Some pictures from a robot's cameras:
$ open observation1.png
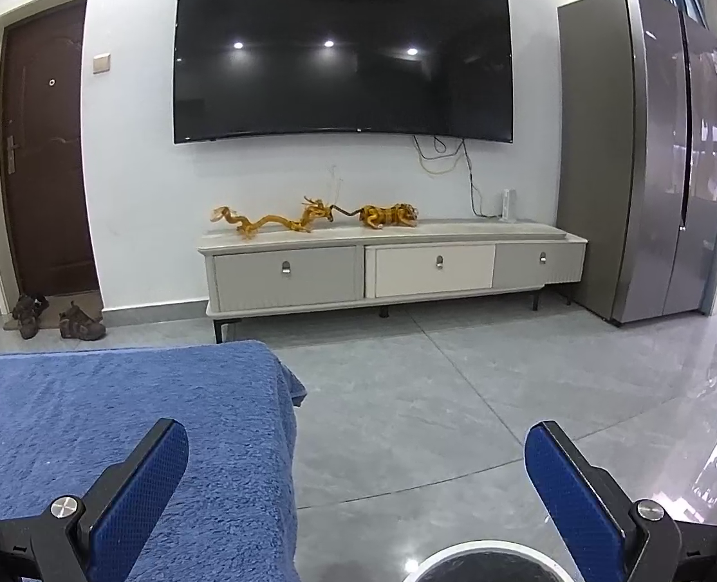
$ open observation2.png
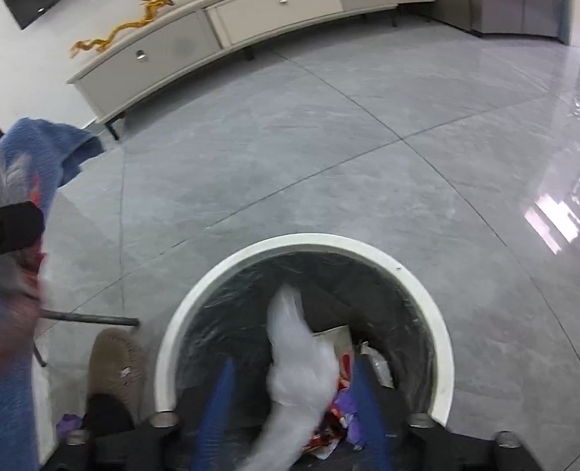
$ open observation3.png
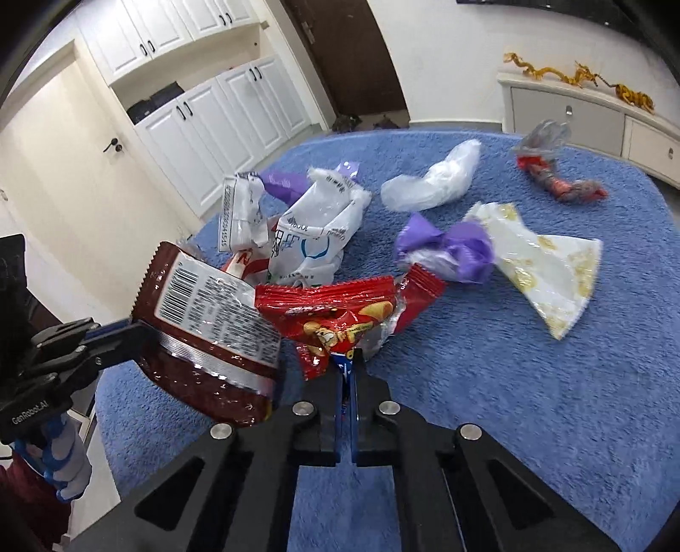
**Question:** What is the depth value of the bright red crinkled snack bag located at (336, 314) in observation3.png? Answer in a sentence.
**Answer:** Its depth is about 0.11 m.

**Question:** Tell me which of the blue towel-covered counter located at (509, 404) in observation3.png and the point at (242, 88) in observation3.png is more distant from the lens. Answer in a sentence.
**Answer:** The point at (242, 88) in observation3.png is the farther one.

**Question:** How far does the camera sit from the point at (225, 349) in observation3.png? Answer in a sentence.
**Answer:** The camera is 0.13 m from the point at (225, 349) in observation3.png.

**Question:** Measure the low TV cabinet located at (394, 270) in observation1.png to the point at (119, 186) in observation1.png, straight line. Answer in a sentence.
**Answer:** It's about 1.28 m.

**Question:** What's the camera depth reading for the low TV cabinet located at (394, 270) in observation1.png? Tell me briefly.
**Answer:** Roughly 1.62 m from the viewpoint.

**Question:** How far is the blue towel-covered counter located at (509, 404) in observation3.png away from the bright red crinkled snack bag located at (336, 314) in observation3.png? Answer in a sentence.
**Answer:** I get 0.10 m.

